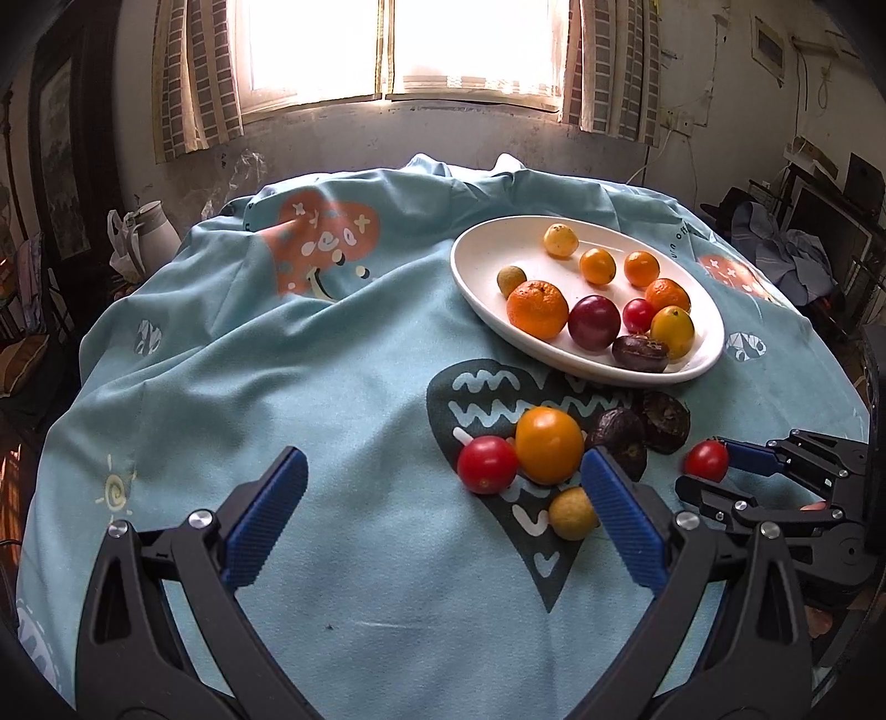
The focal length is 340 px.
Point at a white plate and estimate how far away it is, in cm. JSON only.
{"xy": [477, 266], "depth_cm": 29.7}
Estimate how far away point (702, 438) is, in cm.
17.7
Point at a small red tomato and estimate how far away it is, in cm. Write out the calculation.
Location: (488, 464)
Endpoints: (456, 465), (519, 465)
Apparent size = 519 - 456 = 63 px
Actual size ≈ 3.0 cm
Depth = focal length · actual size / apparent size = 340 · 3.0 / 63 = 16.2 cm
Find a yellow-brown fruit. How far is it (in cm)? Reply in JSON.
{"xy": [572, 512], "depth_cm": 13.6}
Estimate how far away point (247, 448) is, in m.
0.17
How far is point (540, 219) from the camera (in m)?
0.35
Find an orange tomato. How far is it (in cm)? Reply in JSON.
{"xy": [550, 445], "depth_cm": 15.4}
